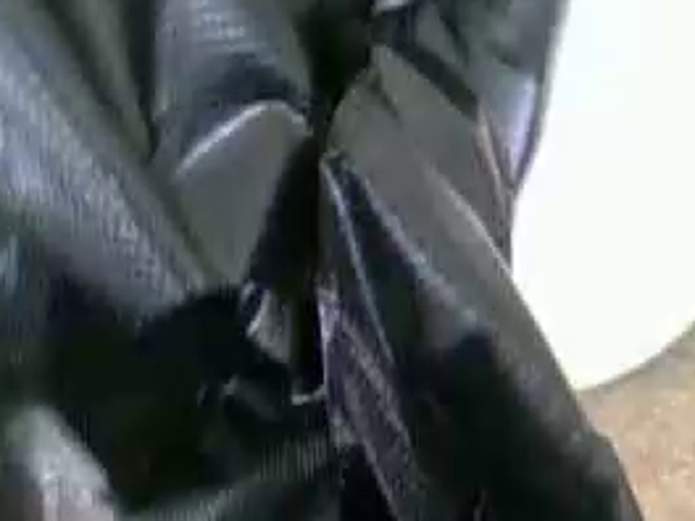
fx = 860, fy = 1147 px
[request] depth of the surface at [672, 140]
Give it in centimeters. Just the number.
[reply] 34.8
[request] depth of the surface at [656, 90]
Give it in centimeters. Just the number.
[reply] 34.6
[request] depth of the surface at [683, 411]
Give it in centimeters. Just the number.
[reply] 37.6
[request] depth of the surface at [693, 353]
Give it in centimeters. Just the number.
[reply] 37.5
